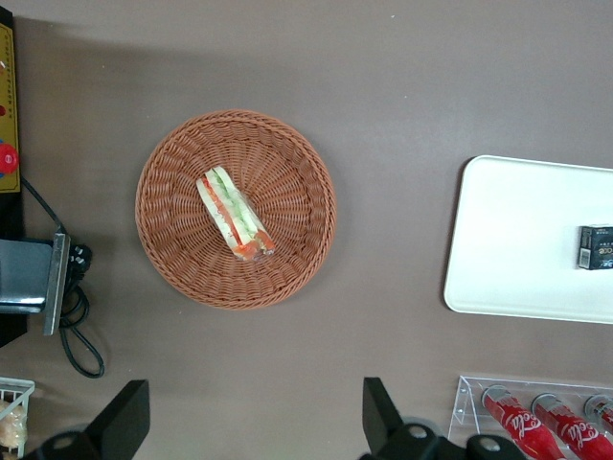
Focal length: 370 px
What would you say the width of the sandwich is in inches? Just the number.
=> 2.0
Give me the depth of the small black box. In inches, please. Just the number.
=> 24.0
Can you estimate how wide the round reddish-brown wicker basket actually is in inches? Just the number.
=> 11.4
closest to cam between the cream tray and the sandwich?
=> sandwich
